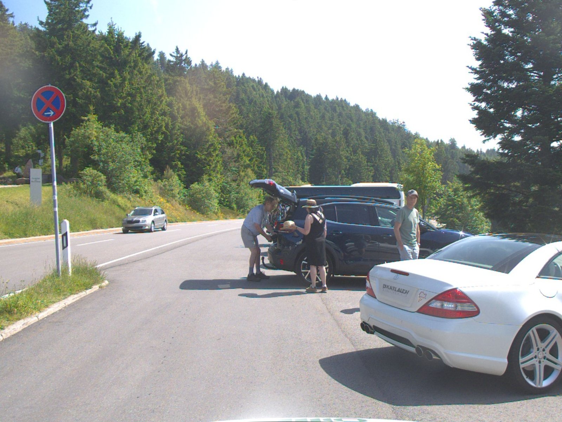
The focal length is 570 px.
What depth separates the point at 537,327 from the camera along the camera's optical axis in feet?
15.7

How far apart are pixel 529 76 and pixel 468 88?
217 centimetres

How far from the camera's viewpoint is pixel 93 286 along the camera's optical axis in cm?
985

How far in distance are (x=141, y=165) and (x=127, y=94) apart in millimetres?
7274

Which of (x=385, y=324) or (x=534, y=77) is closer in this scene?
(x=385, y=324)

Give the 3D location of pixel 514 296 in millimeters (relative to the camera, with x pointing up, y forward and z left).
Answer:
(-699, 4813, -1994)

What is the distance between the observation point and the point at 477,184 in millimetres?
19686

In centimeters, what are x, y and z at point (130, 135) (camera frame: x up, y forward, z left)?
(641, 5115, 1352)

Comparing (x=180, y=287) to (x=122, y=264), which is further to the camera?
(x=122, y=264)

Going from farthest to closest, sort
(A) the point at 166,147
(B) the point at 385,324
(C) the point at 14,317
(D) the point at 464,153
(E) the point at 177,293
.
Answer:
(A) the point at 166,147 > (D) the point at 464,153 > (E) the point at 177,293 > (C) the point at 14,317 > (B) the point at 385,324

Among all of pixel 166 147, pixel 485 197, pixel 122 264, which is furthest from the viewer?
pixel 166 147

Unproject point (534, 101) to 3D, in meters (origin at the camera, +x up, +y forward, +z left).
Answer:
(3.26, 17.56, -7.91)

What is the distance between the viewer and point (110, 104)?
5928 centimetres

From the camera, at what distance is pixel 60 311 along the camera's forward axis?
26.4ft

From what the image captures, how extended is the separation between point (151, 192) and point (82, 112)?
10.7 meters

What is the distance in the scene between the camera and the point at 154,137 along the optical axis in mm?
71321

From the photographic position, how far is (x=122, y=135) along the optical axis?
51540 millimetres

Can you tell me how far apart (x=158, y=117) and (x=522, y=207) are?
185 ft

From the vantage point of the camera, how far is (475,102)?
848 inches

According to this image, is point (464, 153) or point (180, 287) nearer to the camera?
point (180, 287)

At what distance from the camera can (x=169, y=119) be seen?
76454 mm

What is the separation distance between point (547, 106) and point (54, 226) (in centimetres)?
2759

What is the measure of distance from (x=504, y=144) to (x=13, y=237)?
2358 cm
